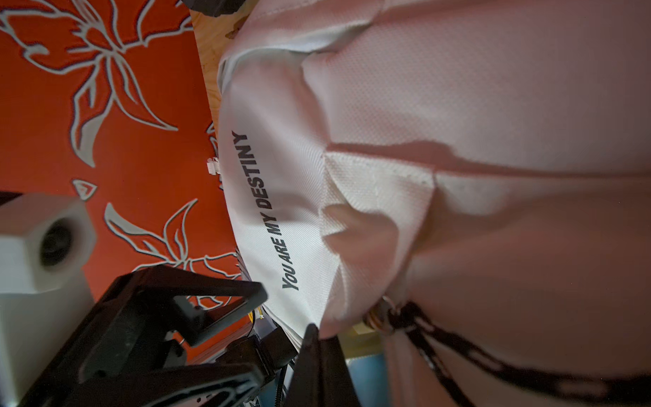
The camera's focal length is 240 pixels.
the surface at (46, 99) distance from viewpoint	405 mm
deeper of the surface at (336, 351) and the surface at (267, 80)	the surface at (267, 80)
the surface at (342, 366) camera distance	71 mm
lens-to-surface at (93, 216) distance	491 mm
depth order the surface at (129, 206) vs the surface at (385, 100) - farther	the surface at (129, 206)
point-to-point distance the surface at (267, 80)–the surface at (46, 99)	538 mm
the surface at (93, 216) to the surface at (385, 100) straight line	654 mm
